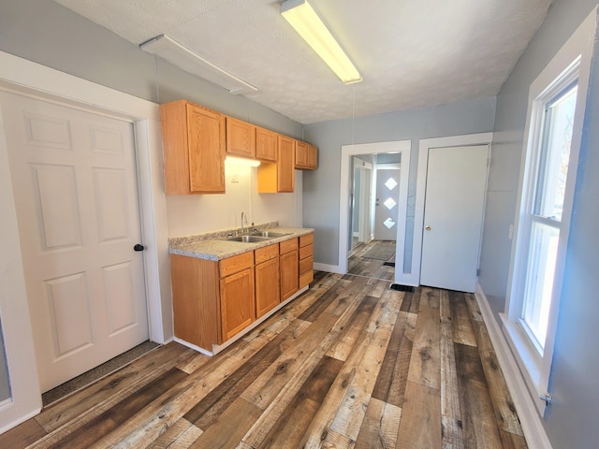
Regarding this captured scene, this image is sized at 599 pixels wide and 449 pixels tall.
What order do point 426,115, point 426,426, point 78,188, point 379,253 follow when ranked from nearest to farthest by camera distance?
point 426,426 < point 78,188 < point 426,115 < point 379,253

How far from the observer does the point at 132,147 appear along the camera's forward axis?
2137 mm

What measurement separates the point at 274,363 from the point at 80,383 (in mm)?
1435

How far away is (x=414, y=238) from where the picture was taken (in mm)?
3730

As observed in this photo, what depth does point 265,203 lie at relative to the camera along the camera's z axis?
12.0 feet

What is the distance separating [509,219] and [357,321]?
175 centimetres

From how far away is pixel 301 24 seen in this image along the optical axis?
5.54ft

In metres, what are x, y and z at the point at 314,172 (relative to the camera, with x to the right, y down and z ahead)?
(0.27, -0.92, 4.39)

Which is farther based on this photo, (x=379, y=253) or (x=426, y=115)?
(x=379, y=253)

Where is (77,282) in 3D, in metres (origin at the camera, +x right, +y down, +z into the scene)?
(-1.67, 0.43, 1.86)

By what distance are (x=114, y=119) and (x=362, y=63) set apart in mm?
2193

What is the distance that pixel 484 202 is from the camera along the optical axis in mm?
3297

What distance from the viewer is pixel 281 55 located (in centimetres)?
217

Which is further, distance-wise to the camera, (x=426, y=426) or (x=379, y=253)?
(x=379, y=253)

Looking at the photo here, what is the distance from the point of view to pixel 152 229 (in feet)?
7.25

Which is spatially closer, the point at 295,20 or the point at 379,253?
the point at 295,20

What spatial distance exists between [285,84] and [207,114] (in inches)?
39.8

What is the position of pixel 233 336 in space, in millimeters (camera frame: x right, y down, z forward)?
(-624, 1058, 2340)

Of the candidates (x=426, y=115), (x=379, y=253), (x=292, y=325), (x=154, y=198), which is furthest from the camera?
(x=379, y=253)

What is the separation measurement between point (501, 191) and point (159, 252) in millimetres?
3421

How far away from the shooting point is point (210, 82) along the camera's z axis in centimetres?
262

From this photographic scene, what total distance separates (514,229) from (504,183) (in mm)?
659

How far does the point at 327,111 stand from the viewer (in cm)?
367
